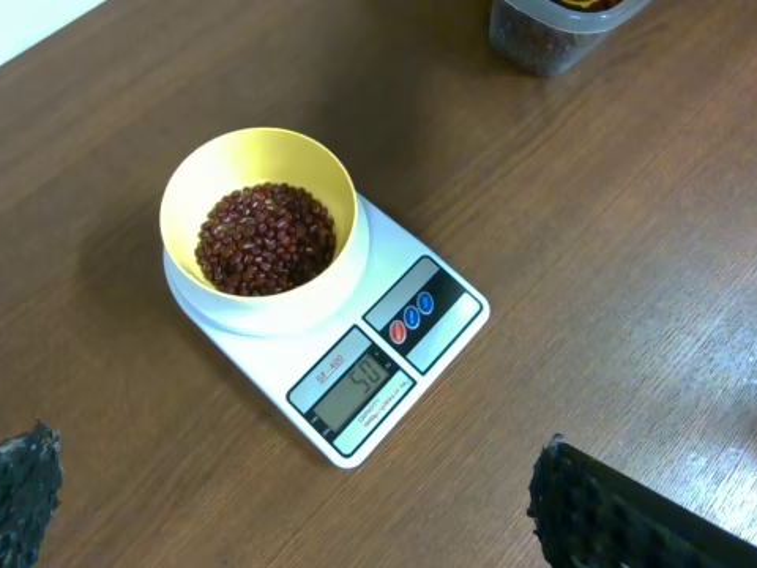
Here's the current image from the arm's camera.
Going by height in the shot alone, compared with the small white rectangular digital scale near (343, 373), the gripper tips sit lower.
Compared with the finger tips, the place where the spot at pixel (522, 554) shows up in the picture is lower.
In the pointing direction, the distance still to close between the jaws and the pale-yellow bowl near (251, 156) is 0.28 m.
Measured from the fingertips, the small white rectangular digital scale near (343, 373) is 0.24 m away.
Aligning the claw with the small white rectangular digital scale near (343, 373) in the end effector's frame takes 0.03 m right and 0.13 m down.
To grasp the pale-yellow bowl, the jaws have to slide left.
